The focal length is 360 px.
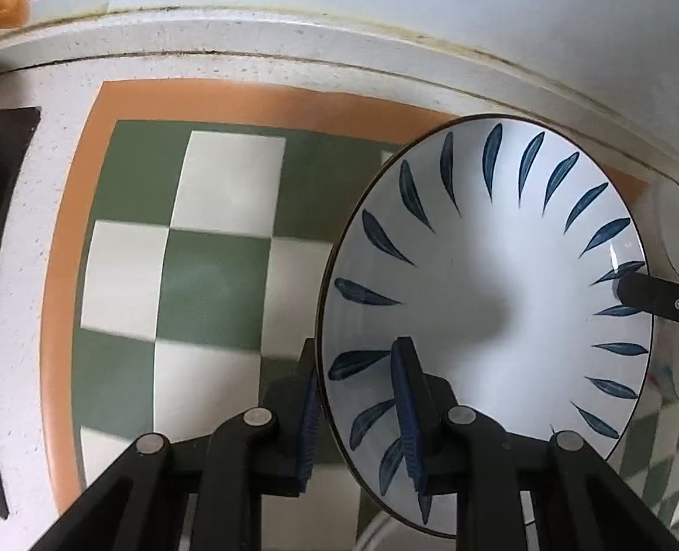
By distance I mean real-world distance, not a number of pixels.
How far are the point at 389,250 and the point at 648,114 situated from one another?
0.425m

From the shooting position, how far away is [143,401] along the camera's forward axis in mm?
219

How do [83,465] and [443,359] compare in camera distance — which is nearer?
[443,359]

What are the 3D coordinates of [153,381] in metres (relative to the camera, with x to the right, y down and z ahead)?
(-0.132, 0.077, 0.222)

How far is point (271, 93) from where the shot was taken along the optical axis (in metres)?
0.262

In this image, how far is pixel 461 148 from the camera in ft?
0.441

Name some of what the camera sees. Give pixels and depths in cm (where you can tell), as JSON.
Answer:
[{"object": "mat", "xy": [219, 277], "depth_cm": 23.9}, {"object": "speckled white countertop", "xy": [61, 90]}]

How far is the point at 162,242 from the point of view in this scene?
0.235 m

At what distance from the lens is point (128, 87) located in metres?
0.242

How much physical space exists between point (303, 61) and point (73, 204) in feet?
0.757

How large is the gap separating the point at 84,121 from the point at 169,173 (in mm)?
112

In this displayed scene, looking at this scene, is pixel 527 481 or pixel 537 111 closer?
pixel 527 481

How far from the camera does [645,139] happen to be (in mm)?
313

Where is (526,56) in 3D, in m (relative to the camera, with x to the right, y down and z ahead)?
(0.180, -0.210, 0.263)

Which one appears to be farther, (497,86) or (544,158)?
(497,86)

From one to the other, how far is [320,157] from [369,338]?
0.174 meters

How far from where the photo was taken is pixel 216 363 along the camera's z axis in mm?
232

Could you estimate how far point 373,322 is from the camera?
132 millimetres
